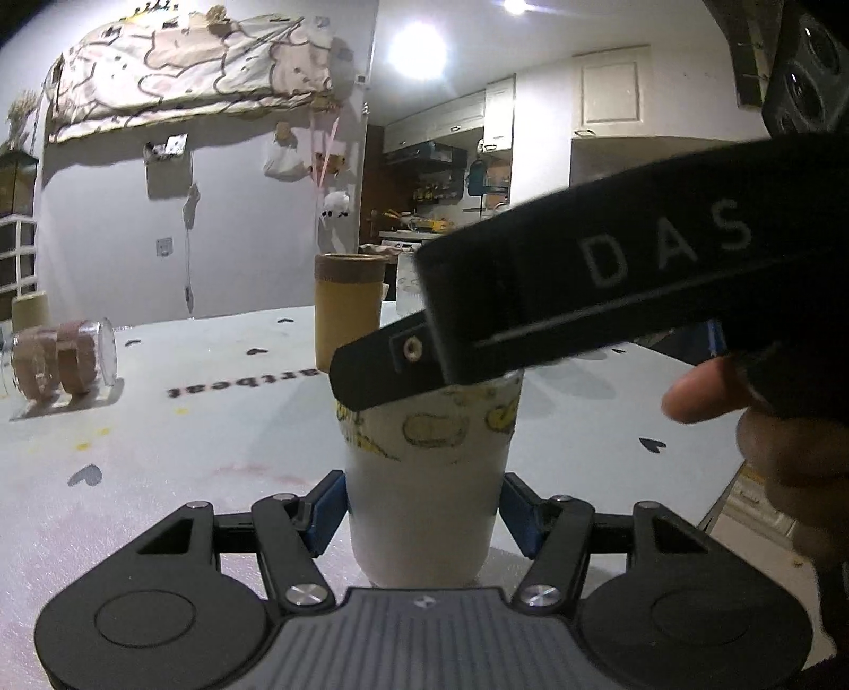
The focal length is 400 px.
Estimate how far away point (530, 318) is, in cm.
5.0
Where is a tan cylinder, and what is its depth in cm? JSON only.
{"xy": [349, 281], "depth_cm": 36.4}
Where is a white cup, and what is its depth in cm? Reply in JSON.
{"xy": [425, 465], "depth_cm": 10.3}
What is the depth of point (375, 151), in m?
3.140
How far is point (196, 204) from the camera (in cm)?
98.0
